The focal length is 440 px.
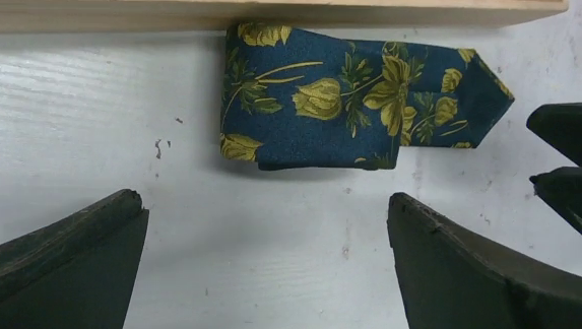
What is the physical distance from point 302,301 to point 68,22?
0.178 metres

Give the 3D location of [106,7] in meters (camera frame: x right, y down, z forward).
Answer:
(-0.063, -0.053, 0.145)

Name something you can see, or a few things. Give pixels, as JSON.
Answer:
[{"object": "tie", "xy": [339, 99]}]

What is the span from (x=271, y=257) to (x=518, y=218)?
23.2 centimetres

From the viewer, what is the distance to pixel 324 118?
0.177 meters

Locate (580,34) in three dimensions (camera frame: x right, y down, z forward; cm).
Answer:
(26.9, -12.1, 40.8)

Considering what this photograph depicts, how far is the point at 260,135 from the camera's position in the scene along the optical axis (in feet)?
0.570

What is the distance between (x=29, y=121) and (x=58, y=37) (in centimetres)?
3.6

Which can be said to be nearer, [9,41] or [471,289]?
[471,289]

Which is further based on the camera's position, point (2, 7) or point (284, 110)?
point (284, 110)

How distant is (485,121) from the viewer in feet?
1.026

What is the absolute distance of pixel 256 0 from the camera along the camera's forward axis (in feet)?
0.539

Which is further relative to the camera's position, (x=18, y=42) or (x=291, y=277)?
(x=291, y=277)

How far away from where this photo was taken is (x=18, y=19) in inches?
5.75

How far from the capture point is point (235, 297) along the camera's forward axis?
0.222 metres

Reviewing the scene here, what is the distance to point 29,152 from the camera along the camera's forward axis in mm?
169

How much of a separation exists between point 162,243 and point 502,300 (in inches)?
6.23

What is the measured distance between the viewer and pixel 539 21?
1.208 ft
